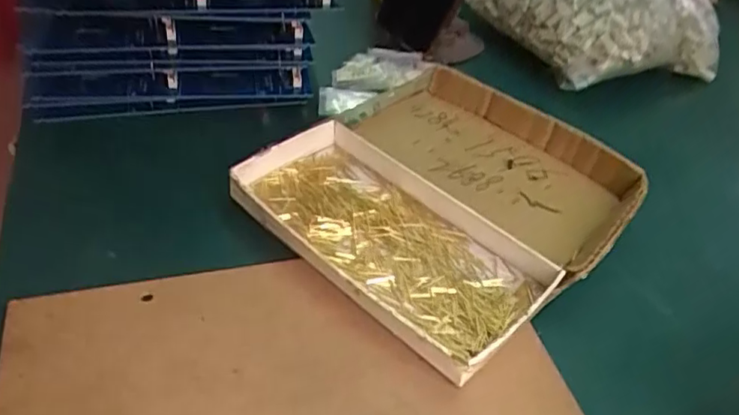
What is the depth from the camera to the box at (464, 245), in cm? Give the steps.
Edges: (231, 166), (479, 371)
Real span parallel to the image plane ≈ 20.8 cm
Span in pixels = sqrt((479 - 231)^2 + (371 - 166)^2) = 322 px
Focal length ≈ 590 px
Depth = focal length * real span / span in pixels = 590 * 20.8 / 322 = 38.1 cm
